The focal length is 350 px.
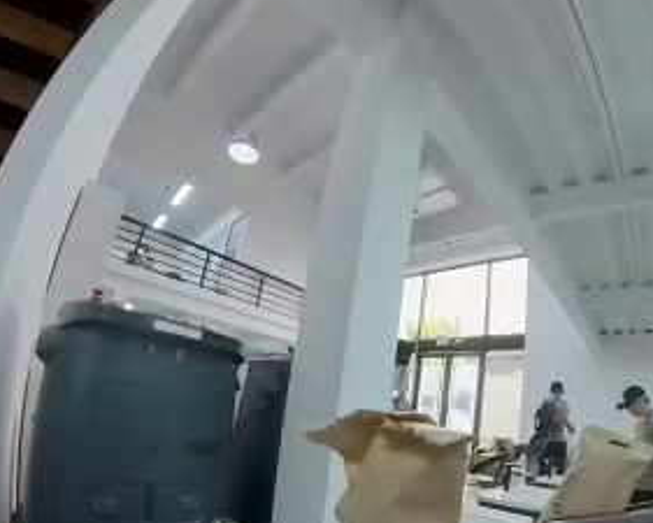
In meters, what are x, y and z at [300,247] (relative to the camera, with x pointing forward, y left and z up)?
(7.131, 0.499, 0.277)

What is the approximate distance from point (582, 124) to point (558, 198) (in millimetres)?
641

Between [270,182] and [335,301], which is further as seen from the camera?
[270,182]

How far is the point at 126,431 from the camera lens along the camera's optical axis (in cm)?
76.3

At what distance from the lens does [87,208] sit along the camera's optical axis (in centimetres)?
190.7

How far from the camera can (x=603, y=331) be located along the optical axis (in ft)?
14.367

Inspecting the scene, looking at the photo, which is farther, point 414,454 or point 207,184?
point 207,184

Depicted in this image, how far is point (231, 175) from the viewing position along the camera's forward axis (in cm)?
626.6

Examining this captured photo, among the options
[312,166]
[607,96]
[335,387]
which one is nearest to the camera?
[335,387]

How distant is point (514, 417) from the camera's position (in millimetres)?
4716

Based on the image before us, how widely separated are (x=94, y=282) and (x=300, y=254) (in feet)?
17.579

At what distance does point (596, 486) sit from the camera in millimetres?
131

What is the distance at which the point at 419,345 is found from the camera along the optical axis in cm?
613.5

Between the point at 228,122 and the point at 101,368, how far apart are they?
548.7cm

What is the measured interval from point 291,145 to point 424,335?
13.019ft

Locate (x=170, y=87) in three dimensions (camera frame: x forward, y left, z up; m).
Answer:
(5.055, 2.217, 2.542)

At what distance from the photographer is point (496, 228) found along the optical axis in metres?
5.742

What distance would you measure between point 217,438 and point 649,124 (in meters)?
2.541

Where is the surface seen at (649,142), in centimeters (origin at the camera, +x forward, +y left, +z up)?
(162.0, -181.2, 85.9)

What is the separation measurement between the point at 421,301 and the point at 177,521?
6.190 meters

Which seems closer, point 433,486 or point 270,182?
point 433,486

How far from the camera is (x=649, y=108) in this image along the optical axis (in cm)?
144.1

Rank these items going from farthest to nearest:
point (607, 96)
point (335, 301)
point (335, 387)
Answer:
point (607, 96), point (335, 301), point (335, 387)
